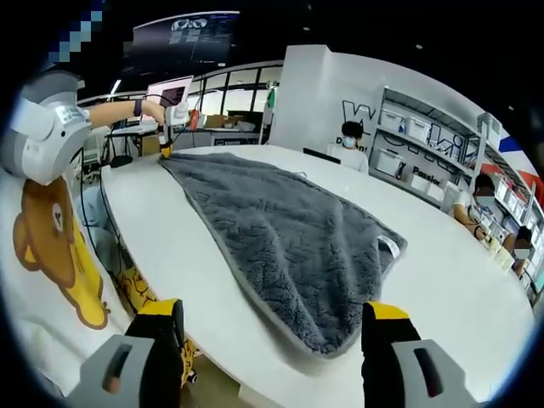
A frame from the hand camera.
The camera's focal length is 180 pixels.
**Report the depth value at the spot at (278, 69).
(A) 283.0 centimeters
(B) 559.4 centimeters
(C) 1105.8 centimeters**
A

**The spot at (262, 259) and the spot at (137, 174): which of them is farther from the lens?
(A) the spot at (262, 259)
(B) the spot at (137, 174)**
B

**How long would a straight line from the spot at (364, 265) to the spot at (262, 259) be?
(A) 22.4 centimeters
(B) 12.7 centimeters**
B

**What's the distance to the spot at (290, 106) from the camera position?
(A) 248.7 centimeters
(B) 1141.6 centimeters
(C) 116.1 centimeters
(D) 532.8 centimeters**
A

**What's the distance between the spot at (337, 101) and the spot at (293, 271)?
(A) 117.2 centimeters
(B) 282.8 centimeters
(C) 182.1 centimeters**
B

